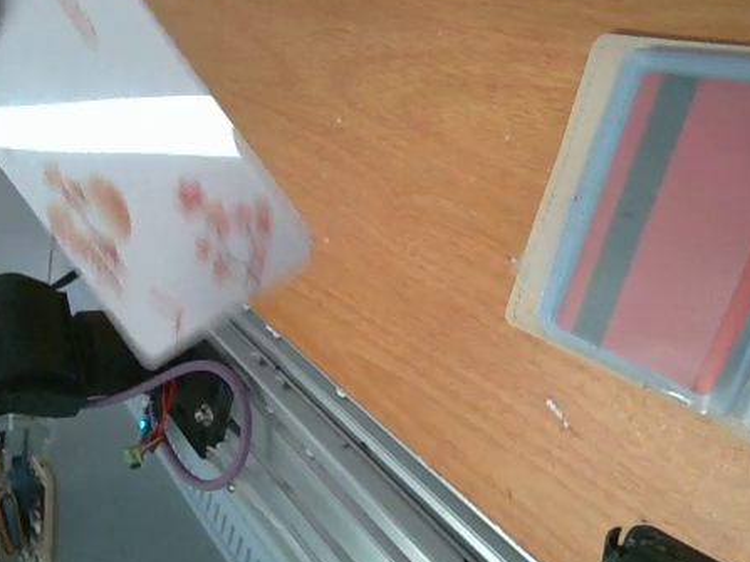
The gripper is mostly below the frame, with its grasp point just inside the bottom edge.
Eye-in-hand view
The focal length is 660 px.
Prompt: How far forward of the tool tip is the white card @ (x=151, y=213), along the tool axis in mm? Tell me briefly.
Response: 42 mm more.

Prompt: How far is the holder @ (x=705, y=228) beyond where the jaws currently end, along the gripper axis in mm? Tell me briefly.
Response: 114 mm or so.

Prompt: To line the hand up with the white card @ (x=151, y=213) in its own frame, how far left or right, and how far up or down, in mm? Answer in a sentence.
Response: The sideways and vertical offset from the gripper's axis to the white card @ (x=151, y=213) is 27 mm to the left and 39 mm up.

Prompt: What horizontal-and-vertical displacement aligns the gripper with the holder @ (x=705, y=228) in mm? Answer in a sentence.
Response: Adjust 118 mm to the right and 14 mm up.

